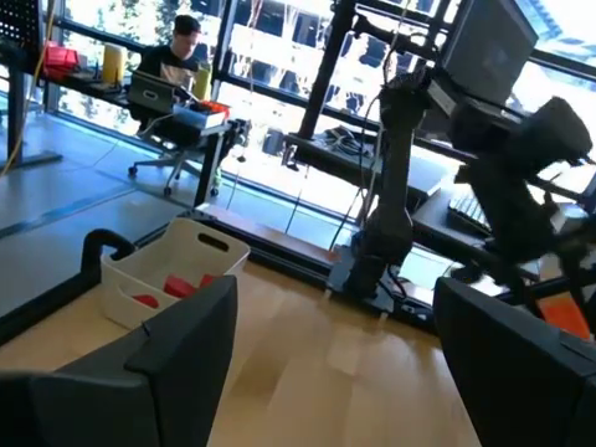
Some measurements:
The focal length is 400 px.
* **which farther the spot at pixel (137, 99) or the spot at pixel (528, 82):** spot at pixel (528, 82)
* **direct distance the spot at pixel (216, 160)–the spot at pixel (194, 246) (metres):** 1.94
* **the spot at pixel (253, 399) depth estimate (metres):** 0.47
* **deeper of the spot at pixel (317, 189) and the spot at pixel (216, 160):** spot at pixel (317, 189)
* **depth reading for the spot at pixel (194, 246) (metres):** 0.66
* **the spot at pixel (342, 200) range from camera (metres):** 3.42
